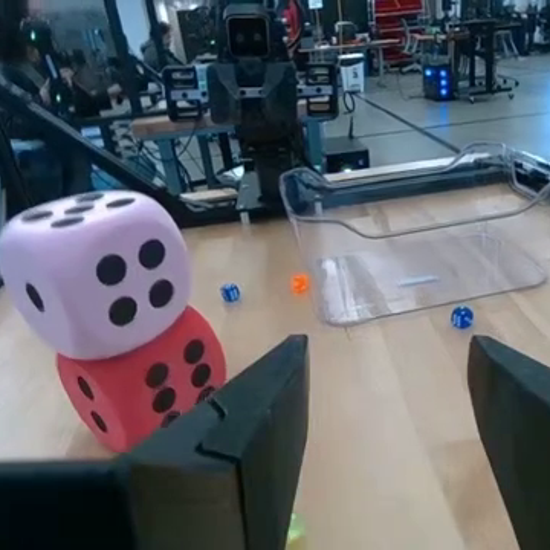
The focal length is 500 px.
(1) Before the grasp: does the pink die at <92, 249> fit within a 5 cm grip aperture? Answer in JSON.
Solution: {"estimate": false}
